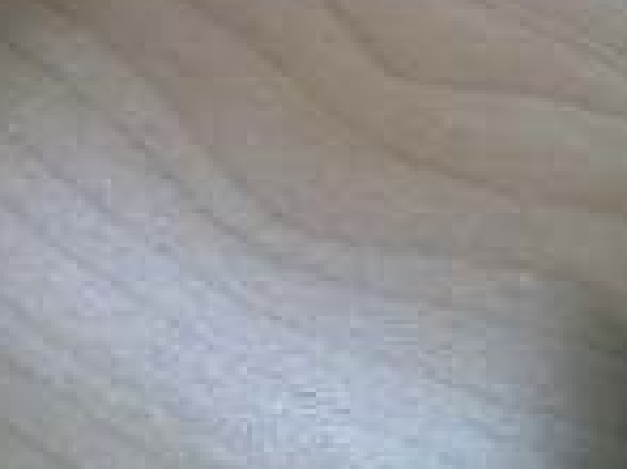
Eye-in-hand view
point column 300, row 23 camera distance	0.118 meters.
camera range to point column 432, row 270	0.108 meters.
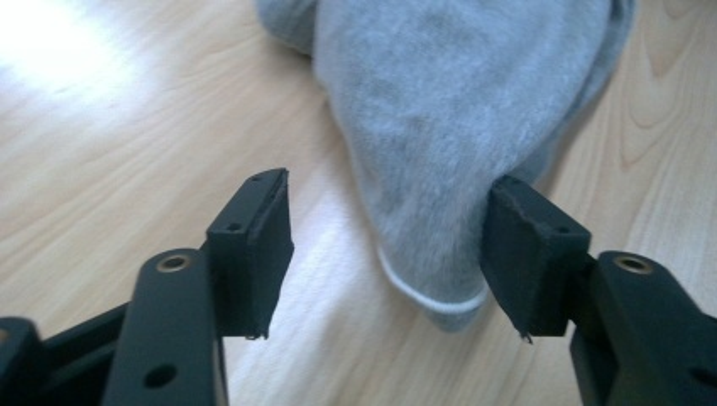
point column 413, row 114 camera distance	0.105 meters.
camera range to point column 432, row 327	0.149 meters.
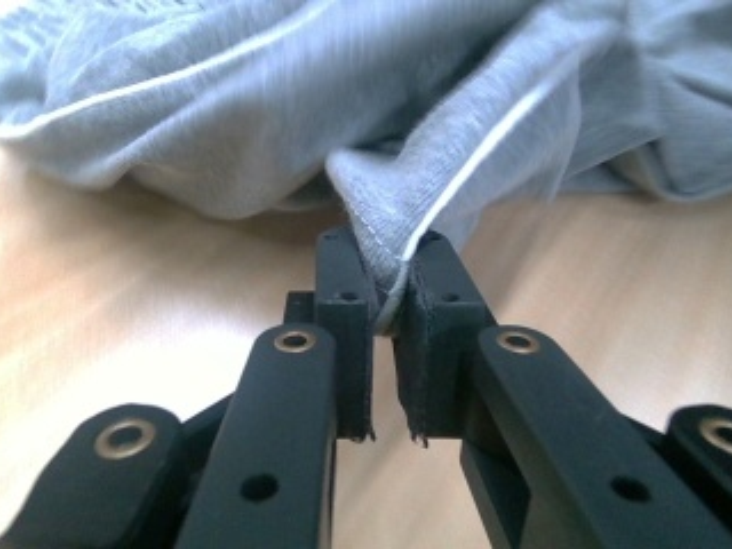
point column 30, row 289 camera distance	0.164 meters.
camera range to point column 72, row 316	0.162 meters.
